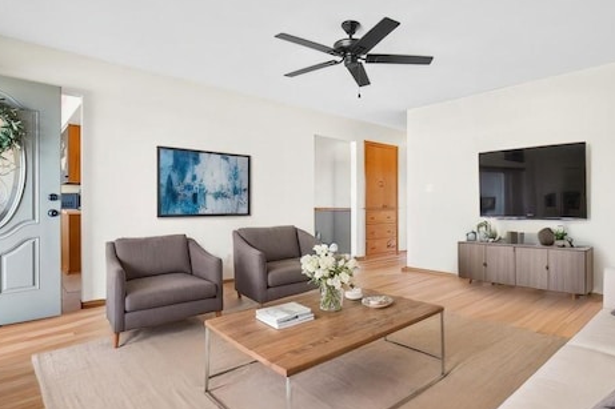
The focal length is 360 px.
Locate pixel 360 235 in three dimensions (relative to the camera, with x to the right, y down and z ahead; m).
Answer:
(1.04, 0.58, 6.72)

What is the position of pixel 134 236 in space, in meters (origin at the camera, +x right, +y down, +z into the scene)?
(-1.90, 0.36, 4.24)

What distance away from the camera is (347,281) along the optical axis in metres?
2.22

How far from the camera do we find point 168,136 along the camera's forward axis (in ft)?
14.7

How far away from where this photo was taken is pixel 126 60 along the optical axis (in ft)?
13.1

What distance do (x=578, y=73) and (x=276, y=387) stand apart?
440 centimetres

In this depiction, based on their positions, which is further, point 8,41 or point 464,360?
point 8,41

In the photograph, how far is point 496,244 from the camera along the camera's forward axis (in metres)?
4.12

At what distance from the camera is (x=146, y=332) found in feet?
10.3

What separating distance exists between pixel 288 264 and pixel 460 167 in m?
2.81

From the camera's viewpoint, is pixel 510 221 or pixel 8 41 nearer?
pixel 8 41

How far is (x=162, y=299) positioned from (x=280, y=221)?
2655 millimetres

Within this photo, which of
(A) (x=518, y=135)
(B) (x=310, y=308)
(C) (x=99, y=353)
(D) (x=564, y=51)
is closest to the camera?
(B) (x=310, y=308)

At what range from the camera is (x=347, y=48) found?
277 centimetres

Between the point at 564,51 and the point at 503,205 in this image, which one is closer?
the point at 564,51

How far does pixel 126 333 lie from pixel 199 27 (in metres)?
2.64

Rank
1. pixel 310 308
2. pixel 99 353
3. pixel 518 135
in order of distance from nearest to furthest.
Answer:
pixel 310 308
pixel 99 353
pixel 518 135

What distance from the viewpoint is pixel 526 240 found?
13.7 feet

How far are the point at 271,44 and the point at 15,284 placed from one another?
3168 millimetres

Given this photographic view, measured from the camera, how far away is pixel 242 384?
7.19 feet

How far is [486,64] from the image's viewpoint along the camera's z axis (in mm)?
3694

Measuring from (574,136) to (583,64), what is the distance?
0.76 metres

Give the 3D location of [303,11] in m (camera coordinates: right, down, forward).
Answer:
(-0.01, -1.48, 2.81)
